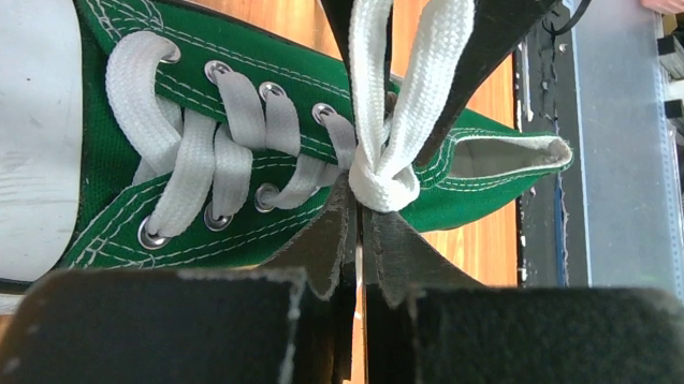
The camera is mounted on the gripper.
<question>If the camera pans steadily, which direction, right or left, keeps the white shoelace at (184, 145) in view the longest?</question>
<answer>left</answer>
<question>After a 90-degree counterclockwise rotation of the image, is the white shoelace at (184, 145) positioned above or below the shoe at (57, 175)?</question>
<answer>above</answer>
